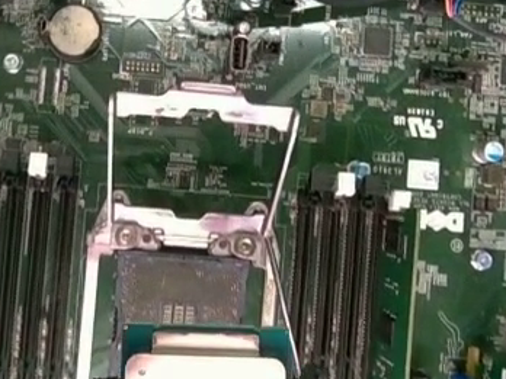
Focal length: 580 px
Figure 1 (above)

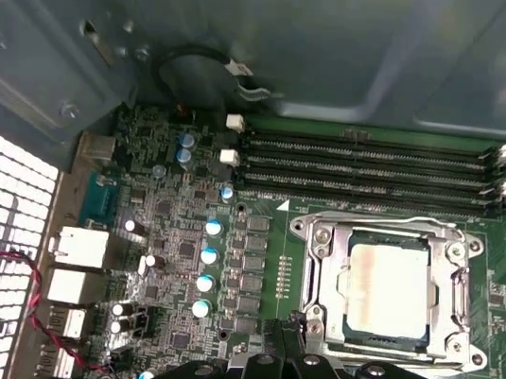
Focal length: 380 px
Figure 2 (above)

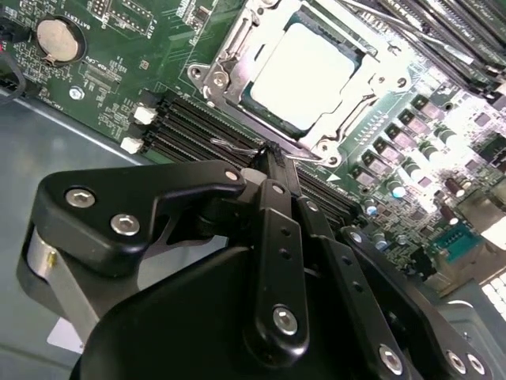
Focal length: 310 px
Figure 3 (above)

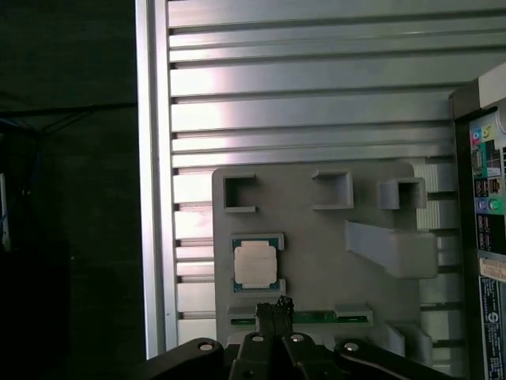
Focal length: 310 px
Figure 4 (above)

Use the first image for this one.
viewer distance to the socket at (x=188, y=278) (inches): 9
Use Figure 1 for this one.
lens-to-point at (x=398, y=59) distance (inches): 10
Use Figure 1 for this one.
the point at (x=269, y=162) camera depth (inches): 9
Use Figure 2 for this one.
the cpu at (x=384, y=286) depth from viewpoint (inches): 7
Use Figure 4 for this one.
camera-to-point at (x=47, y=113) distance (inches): 40
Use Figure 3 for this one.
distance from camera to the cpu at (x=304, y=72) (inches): 6
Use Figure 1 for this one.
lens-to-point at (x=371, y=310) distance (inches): 9
